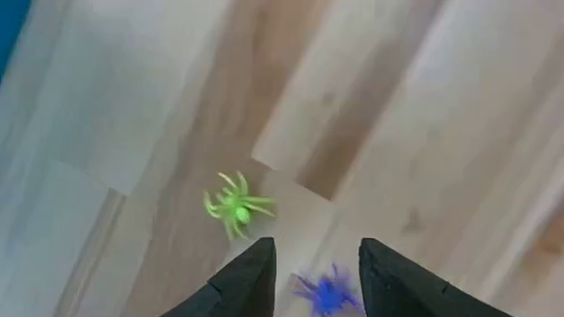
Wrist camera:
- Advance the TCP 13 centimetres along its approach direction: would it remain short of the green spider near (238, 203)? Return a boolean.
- False
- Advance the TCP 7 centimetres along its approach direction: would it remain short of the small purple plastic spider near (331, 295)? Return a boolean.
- False
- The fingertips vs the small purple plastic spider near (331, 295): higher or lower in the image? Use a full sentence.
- In the image, the fingertips appear higher than the small purple plastic spider near (331, 295).
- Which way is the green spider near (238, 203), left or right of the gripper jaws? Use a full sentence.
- For alignment with the green spider near (238, 203), the direction of travel is left.
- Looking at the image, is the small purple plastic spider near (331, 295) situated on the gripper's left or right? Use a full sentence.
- With respect to the fingers, the small purple plastic spider near (331, 295) is located on the right.
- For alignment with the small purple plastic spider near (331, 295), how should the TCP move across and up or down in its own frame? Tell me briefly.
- Move 1.1 centimetres to the right and 5.1 centimetres down.
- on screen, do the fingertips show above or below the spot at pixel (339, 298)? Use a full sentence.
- The fingertips appear above the spot at pixel (339, 298) in the image.
